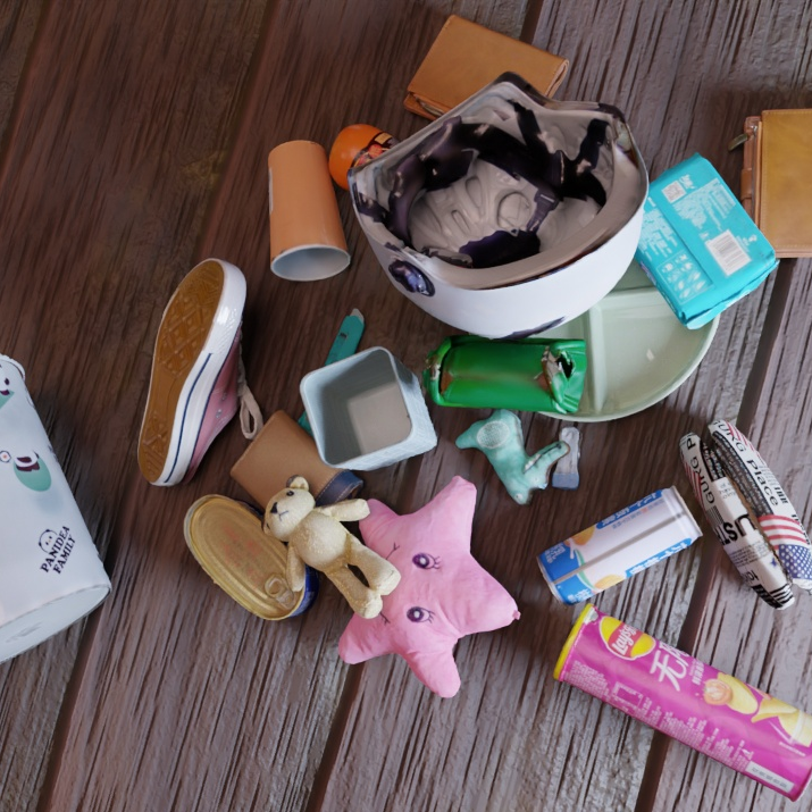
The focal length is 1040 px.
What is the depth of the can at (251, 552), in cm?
101.1
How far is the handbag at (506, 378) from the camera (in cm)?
89.6
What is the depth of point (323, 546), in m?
0.901
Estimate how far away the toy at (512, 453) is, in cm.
95.2
